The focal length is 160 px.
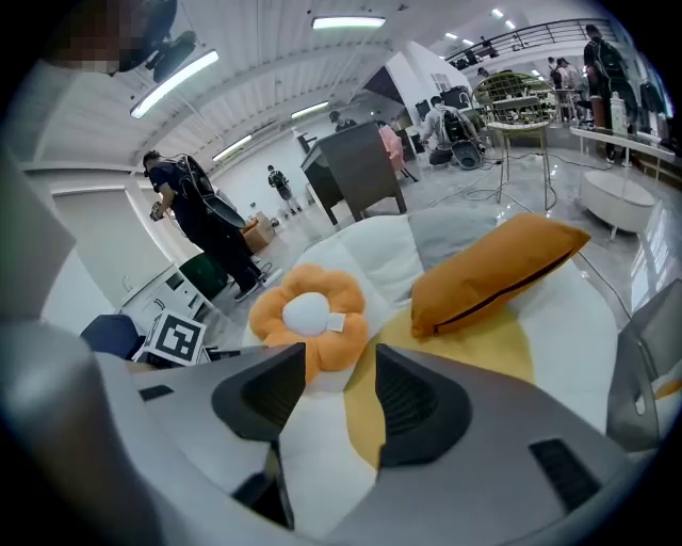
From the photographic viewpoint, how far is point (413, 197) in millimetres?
1441

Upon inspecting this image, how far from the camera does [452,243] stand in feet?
1.306

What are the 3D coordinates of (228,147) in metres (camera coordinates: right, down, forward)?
(-2.907, -3.034, 3.034)

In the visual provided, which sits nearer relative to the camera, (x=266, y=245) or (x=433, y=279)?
(x=433, y=279)

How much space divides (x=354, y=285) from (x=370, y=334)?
0.135 metres

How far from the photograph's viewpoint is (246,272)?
1415mm

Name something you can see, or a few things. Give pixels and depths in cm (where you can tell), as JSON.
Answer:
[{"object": "orange flower pillow", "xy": [310, 315], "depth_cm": 37.4}, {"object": "long orange pillow", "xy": [496, 272]}]

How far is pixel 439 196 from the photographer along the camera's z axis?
121.2 centimetres

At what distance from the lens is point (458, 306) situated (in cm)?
25.0

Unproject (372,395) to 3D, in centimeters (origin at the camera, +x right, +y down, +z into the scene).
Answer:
(5.7, 24.7, 25.9)

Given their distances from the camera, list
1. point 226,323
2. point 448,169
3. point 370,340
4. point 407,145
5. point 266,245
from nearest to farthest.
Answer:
point 370,340 < point 226,323 < point 448,169 < point 266,245 < point 407,145

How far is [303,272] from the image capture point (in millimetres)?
452

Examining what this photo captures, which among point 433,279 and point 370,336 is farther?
point 370,336

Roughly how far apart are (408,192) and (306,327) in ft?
5.899

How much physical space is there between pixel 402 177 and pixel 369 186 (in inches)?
67.86

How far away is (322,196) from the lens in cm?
167.0

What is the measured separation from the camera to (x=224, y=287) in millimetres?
2206

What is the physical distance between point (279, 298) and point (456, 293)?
39.7 cm
